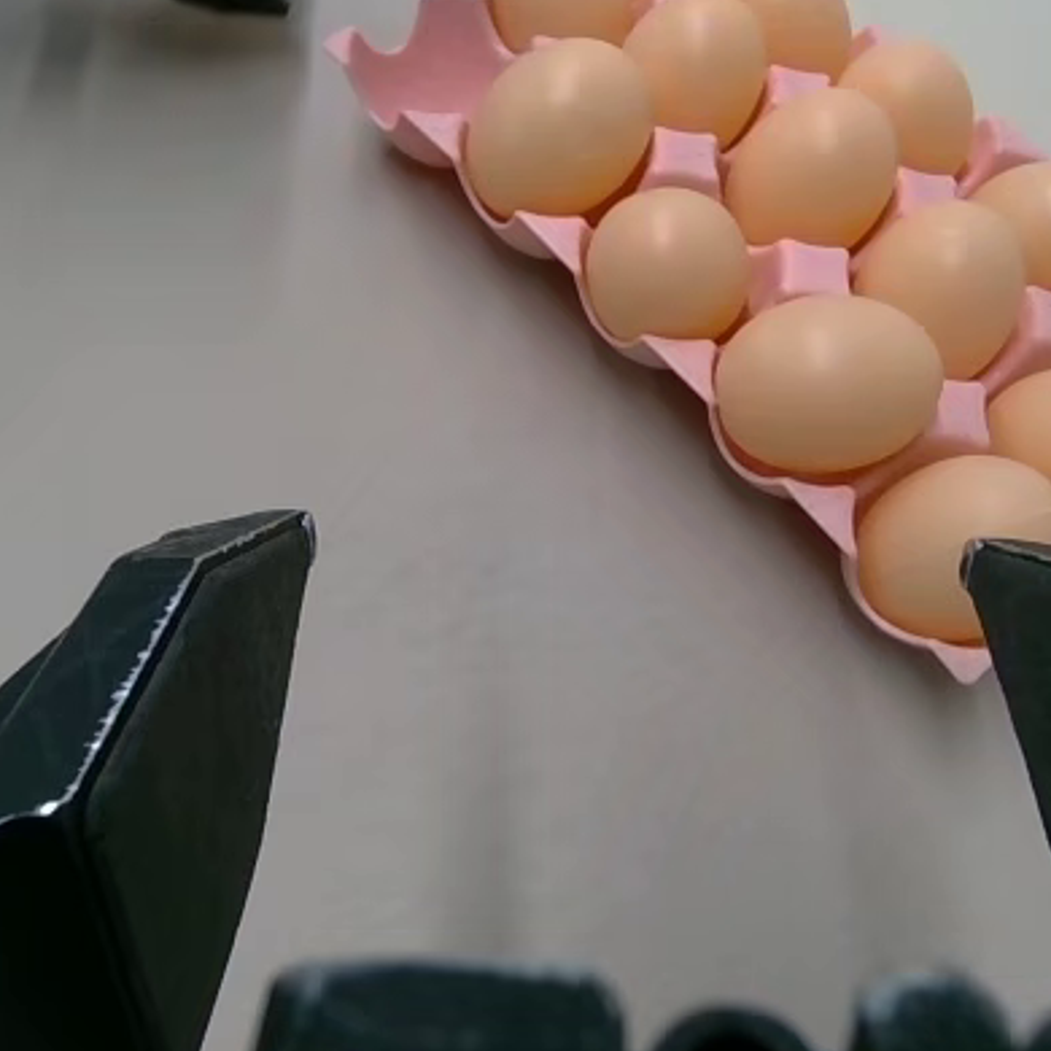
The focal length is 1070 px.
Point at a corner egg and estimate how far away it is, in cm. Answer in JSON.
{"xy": [559, 133], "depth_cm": 25.4}
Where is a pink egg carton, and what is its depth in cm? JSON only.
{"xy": [421, 87], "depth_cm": 30.5}
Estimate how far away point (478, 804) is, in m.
0.22
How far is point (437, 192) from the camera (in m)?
0.30
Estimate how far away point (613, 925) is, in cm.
20.9
